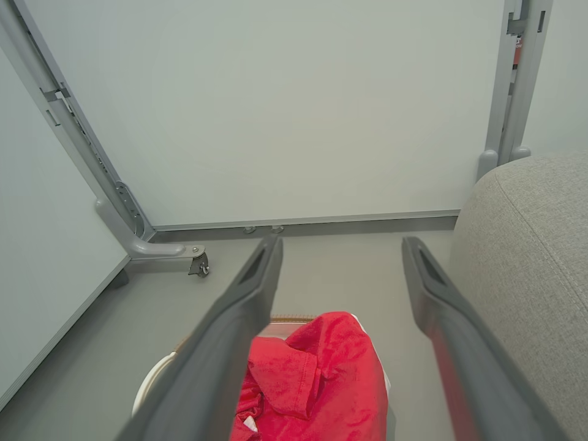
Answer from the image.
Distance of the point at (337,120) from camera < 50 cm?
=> No.
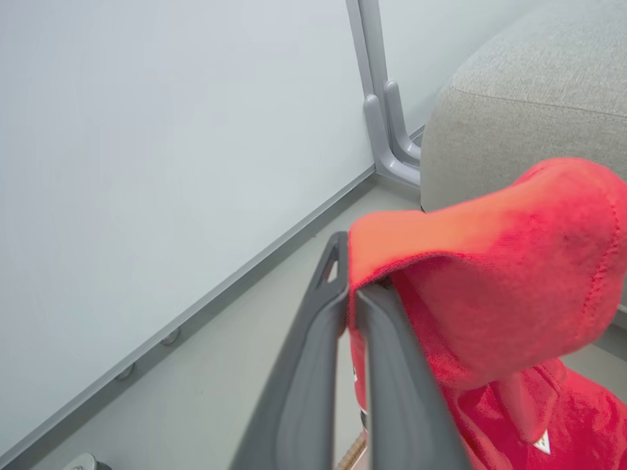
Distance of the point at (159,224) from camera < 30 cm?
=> No.
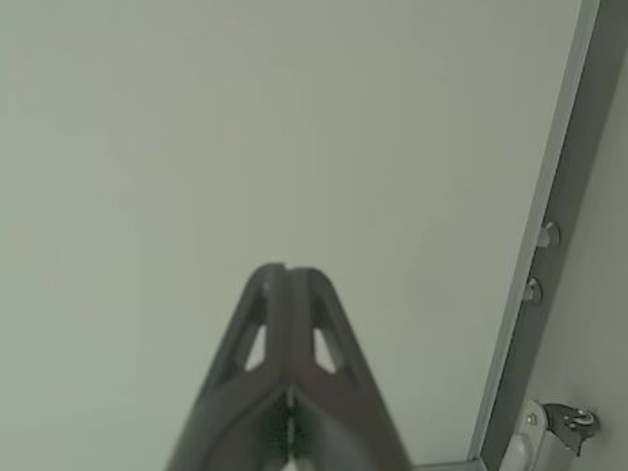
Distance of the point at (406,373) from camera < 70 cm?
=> No.
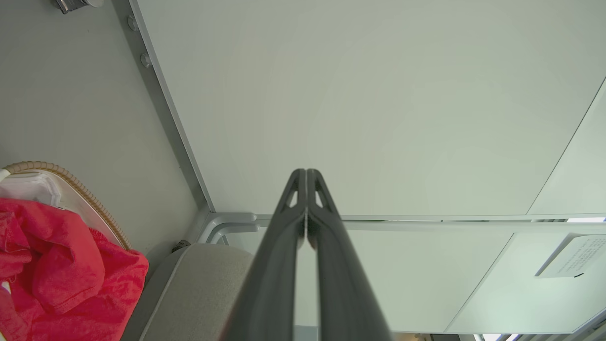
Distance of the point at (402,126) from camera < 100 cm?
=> Yes.
